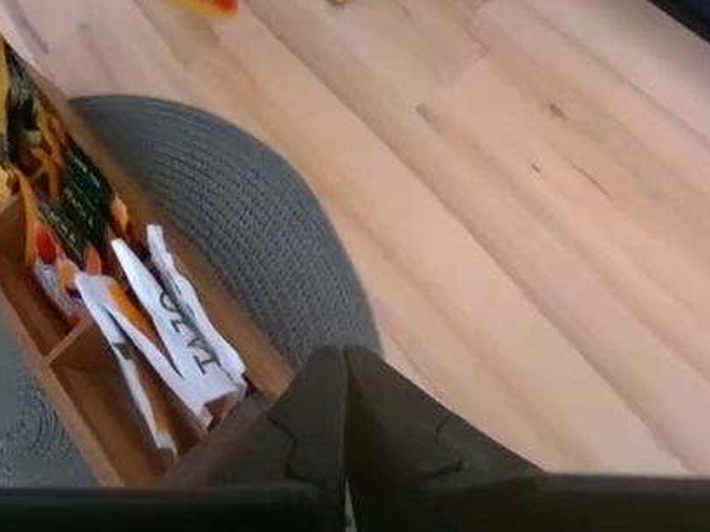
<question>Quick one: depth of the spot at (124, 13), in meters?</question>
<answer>0.330 meters</answer>
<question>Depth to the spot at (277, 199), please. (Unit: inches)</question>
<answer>10.9 inches</answer>
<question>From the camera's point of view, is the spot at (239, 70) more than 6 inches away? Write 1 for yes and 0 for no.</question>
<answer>1</answer>
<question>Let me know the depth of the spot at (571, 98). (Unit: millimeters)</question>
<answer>266 millimeters</answer>
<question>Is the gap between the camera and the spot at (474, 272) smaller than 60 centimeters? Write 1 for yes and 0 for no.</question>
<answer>1</answer>
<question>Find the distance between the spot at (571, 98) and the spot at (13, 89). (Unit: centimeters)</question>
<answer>26.1 centimeters</answer>
